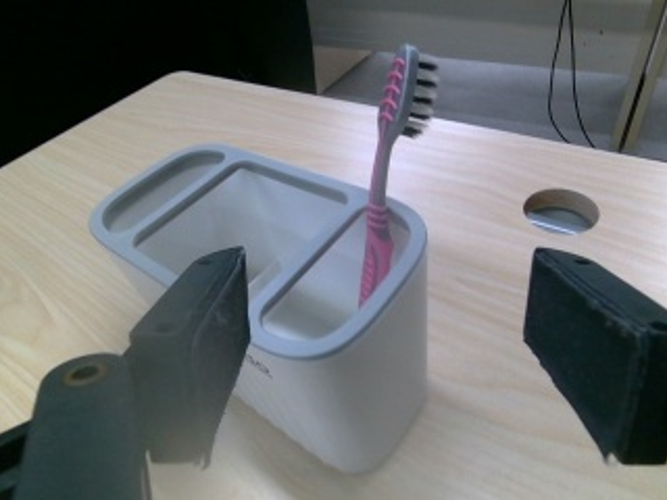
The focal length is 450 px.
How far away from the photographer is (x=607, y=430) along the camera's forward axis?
2.90 inches

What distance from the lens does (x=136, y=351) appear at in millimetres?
67

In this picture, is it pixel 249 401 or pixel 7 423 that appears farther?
pixel 7 423

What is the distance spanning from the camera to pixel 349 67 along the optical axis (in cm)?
208.2

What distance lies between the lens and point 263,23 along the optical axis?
4.564ft

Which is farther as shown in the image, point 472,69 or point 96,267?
point 472,69

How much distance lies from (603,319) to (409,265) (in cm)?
8.2

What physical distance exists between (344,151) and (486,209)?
0.491 feet

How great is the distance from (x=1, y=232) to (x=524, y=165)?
466mm

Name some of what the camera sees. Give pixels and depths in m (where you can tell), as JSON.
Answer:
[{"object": "holder", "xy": [324, 361], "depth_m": 0.137}, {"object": "pink toothbrush", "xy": [382, 198]}]

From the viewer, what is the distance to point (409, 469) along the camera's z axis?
0.705 ft

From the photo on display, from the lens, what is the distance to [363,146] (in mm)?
422

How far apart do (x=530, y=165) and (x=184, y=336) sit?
35.1cm

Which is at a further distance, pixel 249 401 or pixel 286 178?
pixel 249 401

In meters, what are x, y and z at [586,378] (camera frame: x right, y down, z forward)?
(0.045, 0.023, 0.079)

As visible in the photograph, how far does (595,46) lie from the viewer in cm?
121.6

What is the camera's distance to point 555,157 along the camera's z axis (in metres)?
0.362

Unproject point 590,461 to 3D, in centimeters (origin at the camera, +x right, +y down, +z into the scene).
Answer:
(11.8, 9.7, 20.3)
